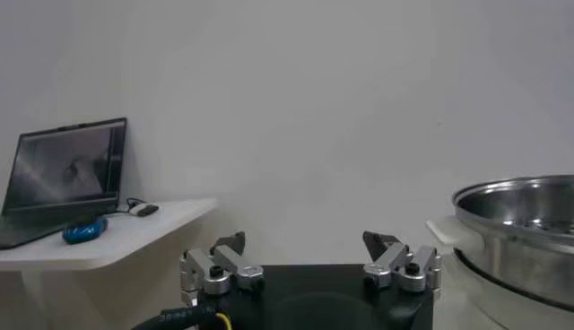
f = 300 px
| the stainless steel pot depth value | 17.4 inches. |
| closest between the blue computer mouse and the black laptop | The blue computer mouse. |
